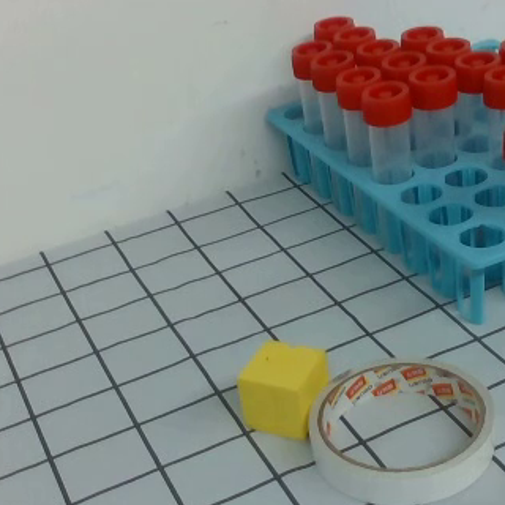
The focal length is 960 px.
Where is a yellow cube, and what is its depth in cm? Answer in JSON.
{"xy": [283, 377], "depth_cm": 48.1}
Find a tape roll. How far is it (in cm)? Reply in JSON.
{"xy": [412, 486], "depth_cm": 44.5}
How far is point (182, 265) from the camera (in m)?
0.652
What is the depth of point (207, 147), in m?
0.708
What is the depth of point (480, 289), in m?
0.546
